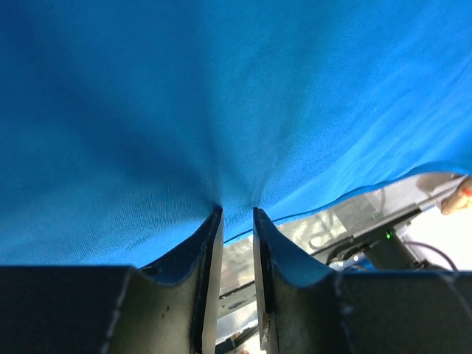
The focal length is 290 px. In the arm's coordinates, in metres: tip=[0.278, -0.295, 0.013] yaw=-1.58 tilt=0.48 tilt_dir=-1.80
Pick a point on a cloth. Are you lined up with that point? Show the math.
Cloth: at (150, 113)
Spot straight below the gripper: (230, 203)
Gap right in the picture ~ -0.025 m
Gap up in the picture ~ 0.073 m
Picture right, in the arm's axes = (cos(yaw), sin(yaw)) = (cos(-1.58), sin(-1.58)) = (-0.009, -1.000)
Picture up, in the arm's axes = (-sin(yaw), cos(yaw)) = (1.000, -0.009)
Move = gap right * picture right + gap up * picture up = -0.025 * (-0.009, -1.000) + 0.073 * (1.000, -0.009) = (0.073, 0.024) m
Goal = tip + move = (0.278, -0.295) + (0.073, 0.024) = (0.351, -0.271) m
Length of the move = sqrt(0.073**2 + 0.024**2) = 0.077 m
Lined up (within 0.02 m)? 0.077 >= 0.02, so no
